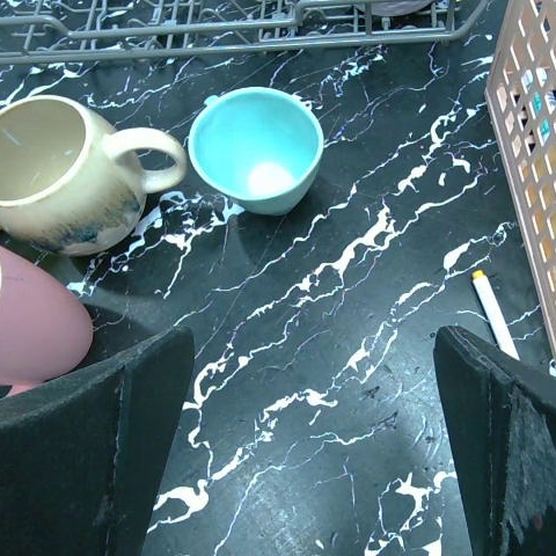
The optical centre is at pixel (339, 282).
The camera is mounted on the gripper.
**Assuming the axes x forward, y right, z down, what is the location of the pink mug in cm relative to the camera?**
(26.0, -17.8, 2.8)

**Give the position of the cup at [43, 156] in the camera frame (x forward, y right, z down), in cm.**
(33.0, -21.6, -9.2)

